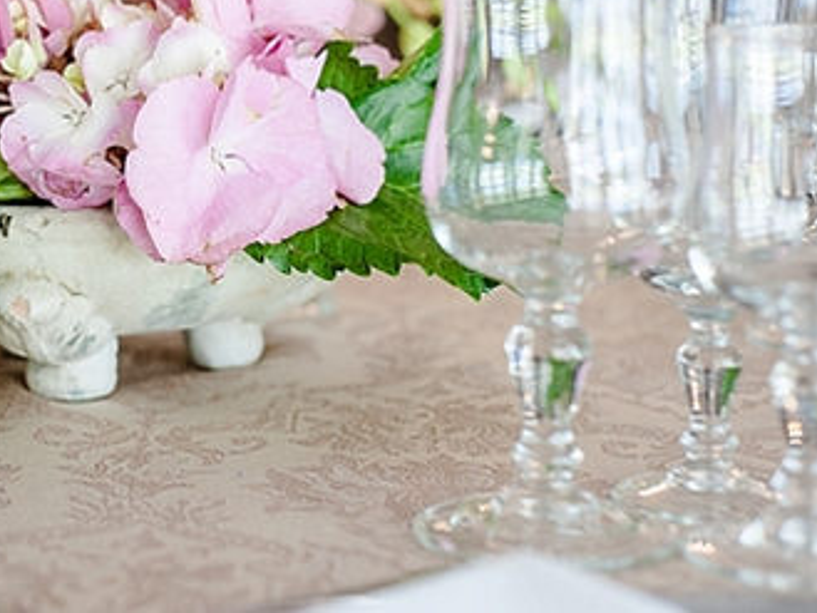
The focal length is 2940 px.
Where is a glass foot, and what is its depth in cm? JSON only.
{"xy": [542, 529], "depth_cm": 73.9}
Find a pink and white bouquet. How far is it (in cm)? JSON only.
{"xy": [115, 125], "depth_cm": 82.2}
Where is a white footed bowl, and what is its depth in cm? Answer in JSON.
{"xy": [100, 296], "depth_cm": 85.8}
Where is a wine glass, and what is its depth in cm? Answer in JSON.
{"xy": [708, 351], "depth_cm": 79.5}
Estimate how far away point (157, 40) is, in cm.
82.3
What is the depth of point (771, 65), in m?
0.703
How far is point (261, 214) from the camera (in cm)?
80.4
